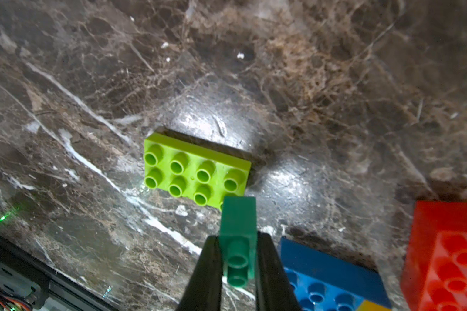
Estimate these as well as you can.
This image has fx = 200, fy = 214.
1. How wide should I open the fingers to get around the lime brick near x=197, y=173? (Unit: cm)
approximately 3.1 centimetres
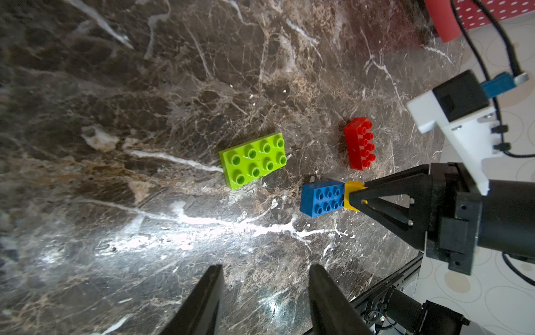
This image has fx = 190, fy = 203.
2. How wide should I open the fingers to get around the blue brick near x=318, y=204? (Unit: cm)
approximately 3.7 centimetres
